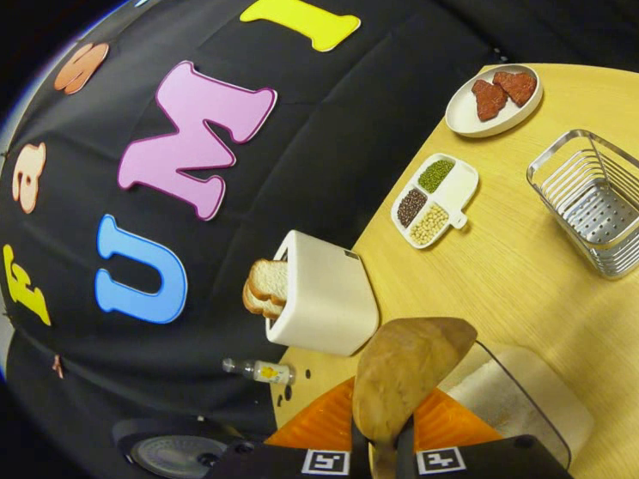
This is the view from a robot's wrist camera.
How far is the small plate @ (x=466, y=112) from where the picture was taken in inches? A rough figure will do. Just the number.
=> 16
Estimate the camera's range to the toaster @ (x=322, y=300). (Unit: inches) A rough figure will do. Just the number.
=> 15
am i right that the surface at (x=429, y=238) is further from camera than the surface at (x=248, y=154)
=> no
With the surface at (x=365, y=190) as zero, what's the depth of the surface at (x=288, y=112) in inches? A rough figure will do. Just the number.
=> -4
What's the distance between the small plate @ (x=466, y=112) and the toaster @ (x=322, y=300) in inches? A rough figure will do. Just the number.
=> 18
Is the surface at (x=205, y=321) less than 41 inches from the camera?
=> yes
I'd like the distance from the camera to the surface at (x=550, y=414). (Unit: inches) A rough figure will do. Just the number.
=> 5
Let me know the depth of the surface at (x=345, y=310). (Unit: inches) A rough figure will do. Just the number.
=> 15
